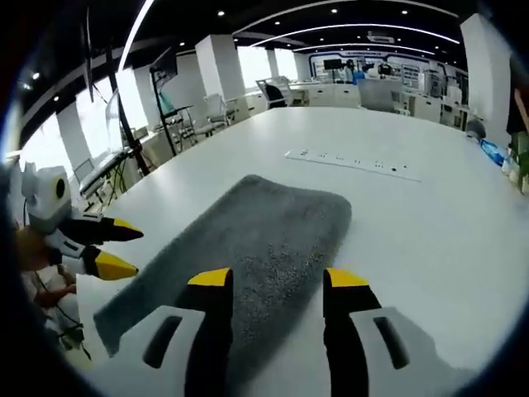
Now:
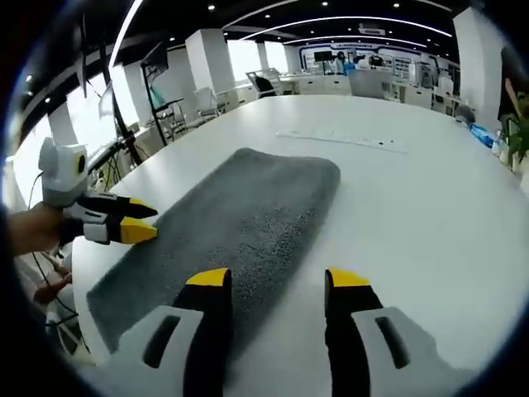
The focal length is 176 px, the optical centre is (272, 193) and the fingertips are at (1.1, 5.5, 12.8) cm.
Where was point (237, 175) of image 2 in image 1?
[245, 207]
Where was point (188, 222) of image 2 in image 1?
[195, 254]
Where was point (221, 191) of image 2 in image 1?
[227, 224]
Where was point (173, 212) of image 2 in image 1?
[179, 244]
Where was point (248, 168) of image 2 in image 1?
[256, 199]
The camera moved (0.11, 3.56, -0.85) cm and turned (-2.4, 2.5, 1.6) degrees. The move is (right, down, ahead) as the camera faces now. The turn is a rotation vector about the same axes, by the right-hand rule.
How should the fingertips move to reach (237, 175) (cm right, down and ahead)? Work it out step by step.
In image 1: (245, 207)
Lens distortion: small
Without the rotation = (245, 207) rotated by (2.4, -2.5, -1.6) degrees = (237, 201)
Disparity in y = 201 − 175 = 26 px
Pixels from centre = 201 − 193 = 8 px
Depth = (focal length × move down − pixels from centre × move ahead) / disparity = (176 × 3.56 − 8 × (-0.85)) / 26 = (626.56 − (-6.8)) / 26 = 633.36 / 26 = 24.4 cm
Right of the camera = (x − centre x) × depth / focal length = (237 − 272) × 24.4 / 176 = -4.9 cm
Down from the camera = (y − centre y) × depth / focal length = (175 − 193) × 24.4 / 176 = -2.5 cm
From the fingertips = (right, down, depth) − fingertips = (-4.9, -2.5, 24.4) − (1.1, 5.5, 12.8) = (-6.0, -8.0, 11.6) cm
Would closing now pinch that exact spot? no
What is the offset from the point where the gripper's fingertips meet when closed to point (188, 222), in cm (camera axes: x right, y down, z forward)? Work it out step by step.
In image 1: (195, 254)
Lens distortion: too large to triangulate
Depth by eye ≈ 18.2 cm
Right of the camera ≈ -9.6 cm
Down from the camera ≈ 3.3 cm
From the fingertips = (right, down, depth) − fingertips = (-9.6, 3.3, 18.2) − (1.1, 5.5, 12.8) = (-10.7, -2.2, 5.4) cm
Would closing now pinch that exact spot? no
